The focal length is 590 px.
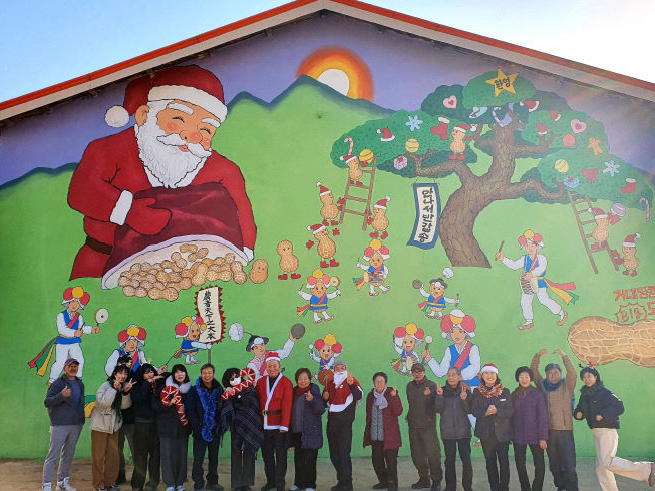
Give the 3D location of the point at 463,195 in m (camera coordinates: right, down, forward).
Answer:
(2.41, -0.88, 10.41)

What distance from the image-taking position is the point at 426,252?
404 inches

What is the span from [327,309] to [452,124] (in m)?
4.02

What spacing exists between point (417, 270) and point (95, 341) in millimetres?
5566

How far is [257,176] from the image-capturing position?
10.5 metres

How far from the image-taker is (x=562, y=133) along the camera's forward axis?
35.0 feet

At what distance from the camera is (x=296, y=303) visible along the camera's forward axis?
10.1m

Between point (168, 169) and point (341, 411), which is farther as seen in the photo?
point (168, 169)

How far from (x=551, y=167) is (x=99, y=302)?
324 inches

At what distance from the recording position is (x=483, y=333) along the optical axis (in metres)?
10.0

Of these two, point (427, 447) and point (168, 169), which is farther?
point (168, 169)

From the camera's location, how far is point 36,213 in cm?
1039

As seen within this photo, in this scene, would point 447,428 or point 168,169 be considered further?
point 168,169

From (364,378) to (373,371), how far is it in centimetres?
19

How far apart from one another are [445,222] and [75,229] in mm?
6441

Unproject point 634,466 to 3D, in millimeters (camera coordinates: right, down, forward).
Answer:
(3653, 2632, 6941)

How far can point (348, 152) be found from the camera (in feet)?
34.5

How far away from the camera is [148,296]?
10.1m

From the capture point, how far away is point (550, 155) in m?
10.6

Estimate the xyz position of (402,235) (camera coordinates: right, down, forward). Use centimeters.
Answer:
(132, -17, 1032)

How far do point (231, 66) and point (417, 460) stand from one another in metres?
7.42
